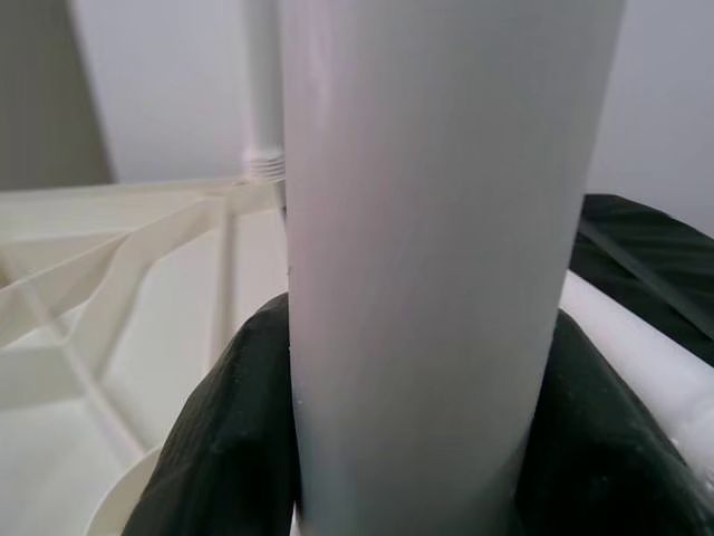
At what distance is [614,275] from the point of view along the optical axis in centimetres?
38.7

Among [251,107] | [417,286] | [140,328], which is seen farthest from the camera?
[251,107]

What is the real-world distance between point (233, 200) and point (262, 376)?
0.43 metres

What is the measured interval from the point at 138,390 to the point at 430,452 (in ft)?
0.79

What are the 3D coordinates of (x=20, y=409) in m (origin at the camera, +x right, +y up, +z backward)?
(-0.181, -0.079, -0.244)

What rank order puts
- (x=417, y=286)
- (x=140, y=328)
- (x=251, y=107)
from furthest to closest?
(x=251, y=107) → (x=140, y=328) → (x=417, y=286)

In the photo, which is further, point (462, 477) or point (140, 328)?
point (140, 328)

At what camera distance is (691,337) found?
0.930ft

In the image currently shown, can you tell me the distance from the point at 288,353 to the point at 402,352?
20 millimetres

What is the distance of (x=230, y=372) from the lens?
61mm

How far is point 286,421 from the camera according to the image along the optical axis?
0.199 feet

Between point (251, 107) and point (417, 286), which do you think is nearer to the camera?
point (417, 286)

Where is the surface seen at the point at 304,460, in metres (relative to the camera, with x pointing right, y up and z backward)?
(-0.007, -0.028, -0.064)

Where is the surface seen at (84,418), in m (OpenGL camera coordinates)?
(-0.140, -0.080, -0.233)

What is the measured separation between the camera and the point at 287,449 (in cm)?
6.1

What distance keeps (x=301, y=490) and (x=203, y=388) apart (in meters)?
0.02

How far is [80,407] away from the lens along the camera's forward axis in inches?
9.53

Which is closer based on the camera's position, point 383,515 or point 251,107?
point 383,515

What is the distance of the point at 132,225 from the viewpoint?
1.549ft

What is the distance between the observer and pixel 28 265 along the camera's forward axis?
387 millimetres

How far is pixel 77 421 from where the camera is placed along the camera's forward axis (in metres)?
0.23

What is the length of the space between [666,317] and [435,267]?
13.13 inches

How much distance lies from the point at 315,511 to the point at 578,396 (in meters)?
0.04
